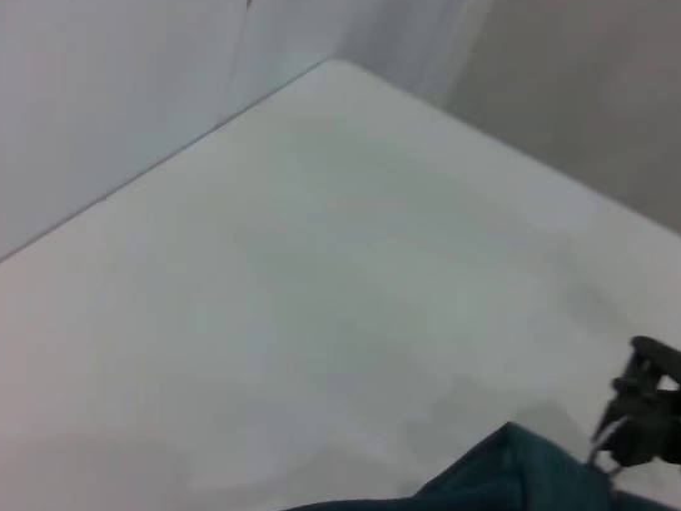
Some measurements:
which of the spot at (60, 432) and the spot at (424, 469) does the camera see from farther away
Farther: the spot at (424, 469)
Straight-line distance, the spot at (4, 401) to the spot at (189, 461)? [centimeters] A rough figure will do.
I'd say 10 centimeters.
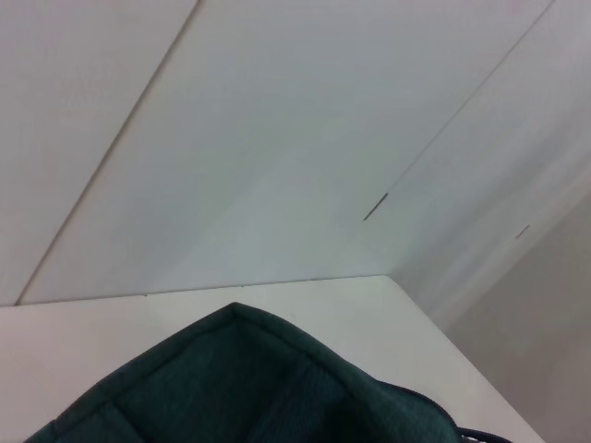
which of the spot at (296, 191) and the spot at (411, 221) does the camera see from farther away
Farther: the spot at (411, 221)
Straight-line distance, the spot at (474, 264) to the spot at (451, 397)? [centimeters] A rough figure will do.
I'd say 57 centimeters.
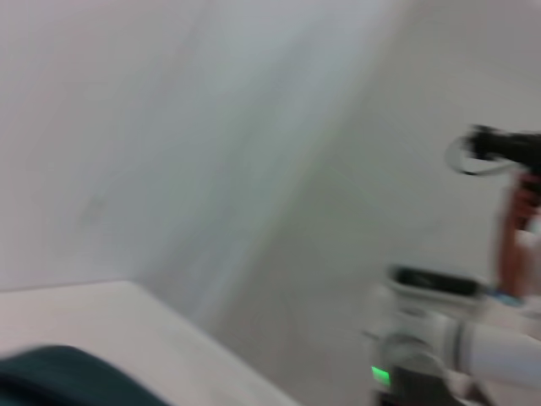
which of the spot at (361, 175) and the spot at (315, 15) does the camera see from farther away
Farther: the spot at (361, 175)
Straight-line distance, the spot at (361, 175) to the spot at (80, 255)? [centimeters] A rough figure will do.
I'd say 111 centimeters.
